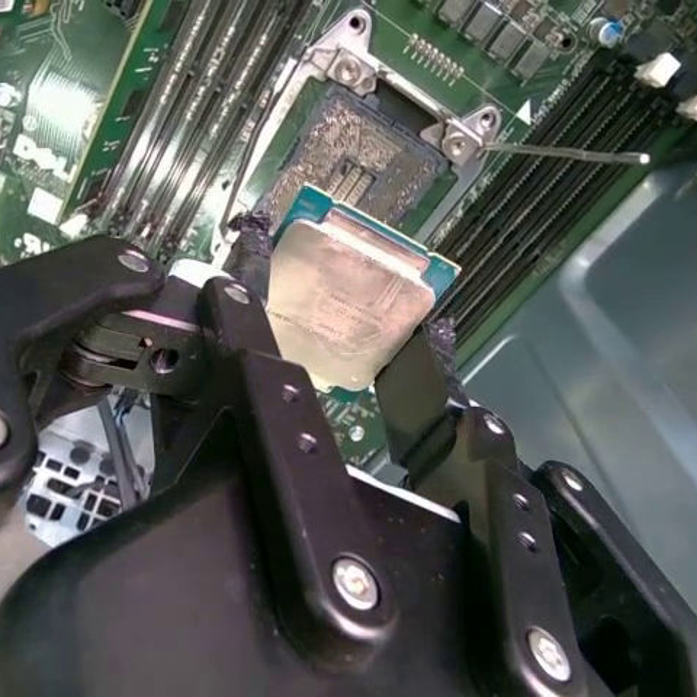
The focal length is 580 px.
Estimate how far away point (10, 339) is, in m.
0.07
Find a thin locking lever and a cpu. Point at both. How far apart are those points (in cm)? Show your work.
Thin locking lever: pixel (569, 153), depth ≈ 15.9 cm
Cpu: pixel (359, 283), depth ≈ 14.1 cm
Offset in the image plane ≈ 7.2 cm
Depth offset = 15.9 - 14.1 = 1.8 cm
Straight-line distance = √(offset in the image plane² + depth offset²) = √(7.2² + 1.8²) = 7.4 cm
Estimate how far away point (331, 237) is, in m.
0.14
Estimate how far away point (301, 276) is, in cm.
14.1
